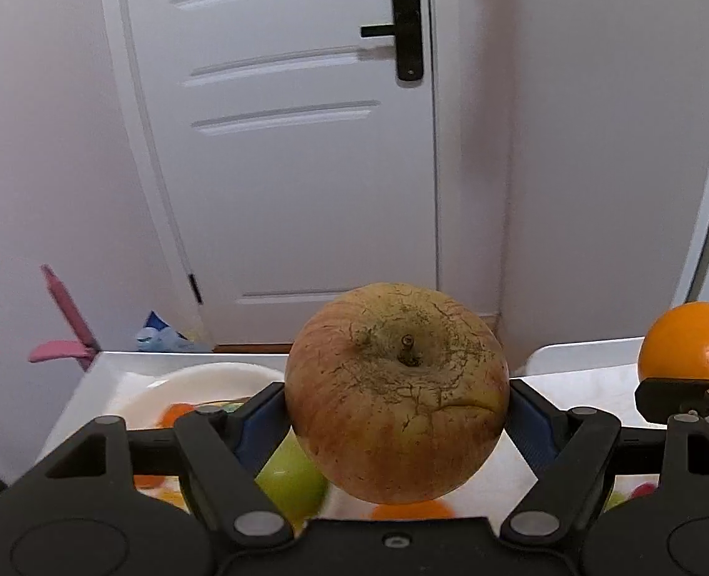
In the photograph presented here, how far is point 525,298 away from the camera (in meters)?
1.079

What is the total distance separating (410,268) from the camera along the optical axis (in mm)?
1351

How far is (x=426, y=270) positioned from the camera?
1351mm

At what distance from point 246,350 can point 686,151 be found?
1.439 meters

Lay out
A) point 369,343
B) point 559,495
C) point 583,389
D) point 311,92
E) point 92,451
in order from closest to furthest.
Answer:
point 559,495, point 92,451, point 369,343, point 583,389, point 311,92

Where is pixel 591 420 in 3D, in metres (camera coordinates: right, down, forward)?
(0.053, 0.031, 0.094)

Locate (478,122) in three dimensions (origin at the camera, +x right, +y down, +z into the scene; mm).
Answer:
(303, -414, 1079)

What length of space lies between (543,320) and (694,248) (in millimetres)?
581

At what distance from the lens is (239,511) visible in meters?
0.065

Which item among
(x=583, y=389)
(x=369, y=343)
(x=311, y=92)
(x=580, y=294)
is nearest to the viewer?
(x=369, y=343)

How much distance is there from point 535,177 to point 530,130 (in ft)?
0.339

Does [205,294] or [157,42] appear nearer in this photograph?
[157,42]

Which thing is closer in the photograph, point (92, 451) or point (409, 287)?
point (92, 451)

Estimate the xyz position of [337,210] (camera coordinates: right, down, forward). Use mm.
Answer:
(-46, -211, 1258)

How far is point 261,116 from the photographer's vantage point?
112.1 cm

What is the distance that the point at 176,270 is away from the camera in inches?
55.30

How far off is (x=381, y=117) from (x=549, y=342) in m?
0.664

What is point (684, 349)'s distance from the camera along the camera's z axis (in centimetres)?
14.6

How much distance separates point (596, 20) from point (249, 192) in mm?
977

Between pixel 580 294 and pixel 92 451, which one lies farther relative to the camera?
pixel 580 294

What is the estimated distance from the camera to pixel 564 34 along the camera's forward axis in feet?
2.006

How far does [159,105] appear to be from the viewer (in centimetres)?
111.0

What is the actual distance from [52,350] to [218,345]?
1.078 metres
